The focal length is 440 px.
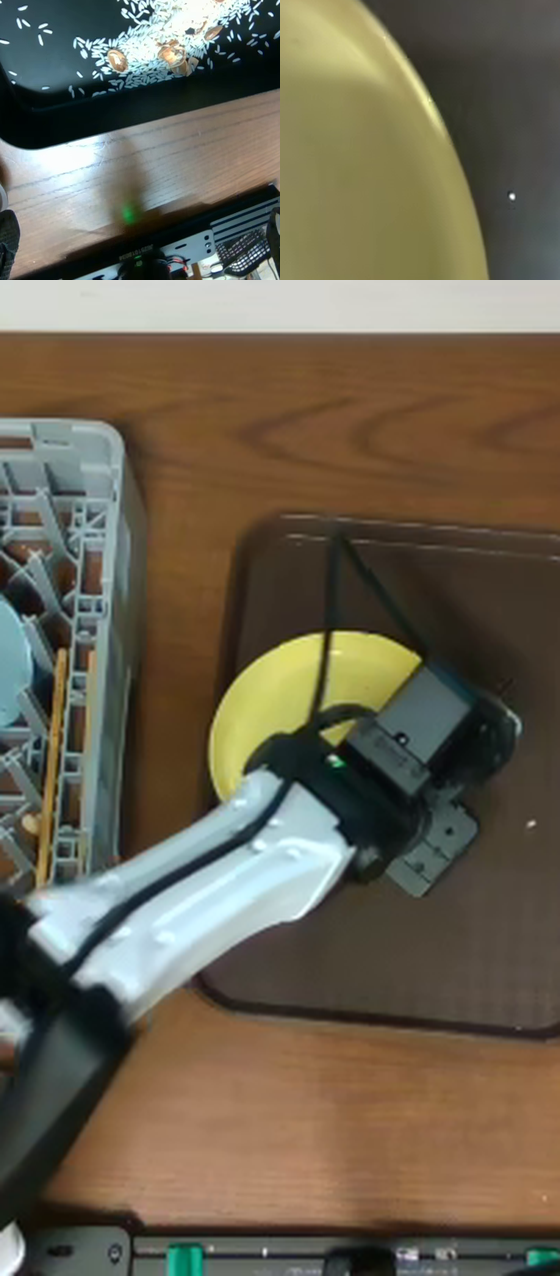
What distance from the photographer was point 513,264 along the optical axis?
0.432 ft

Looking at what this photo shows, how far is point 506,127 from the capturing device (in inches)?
5.28

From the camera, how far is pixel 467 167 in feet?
0.443

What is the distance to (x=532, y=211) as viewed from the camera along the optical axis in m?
0.132

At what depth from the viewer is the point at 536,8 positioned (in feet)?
0.443

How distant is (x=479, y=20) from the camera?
137 mm

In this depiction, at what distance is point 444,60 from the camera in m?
0.138

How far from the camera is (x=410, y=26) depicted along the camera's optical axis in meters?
0.139

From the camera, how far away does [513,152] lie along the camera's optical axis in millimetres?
133

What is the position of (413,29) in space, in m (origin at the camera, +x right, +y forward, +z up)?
(-0.001, 0.139, 0.034)

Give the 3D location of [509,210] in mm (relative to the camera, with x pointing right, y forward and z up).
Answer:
(28, 133, -22)

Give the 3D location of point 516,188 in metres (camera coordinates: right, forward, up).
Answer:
(0.030, 0.133, -0.015)
